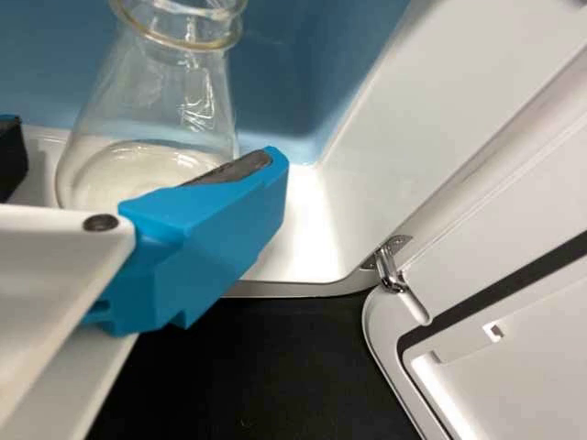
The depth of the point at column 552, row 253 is 14.3 centimeters.
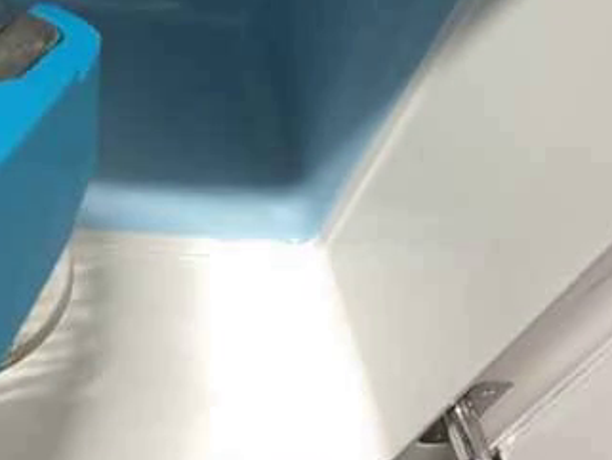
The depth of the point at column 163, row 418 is 24.2 centimeters.
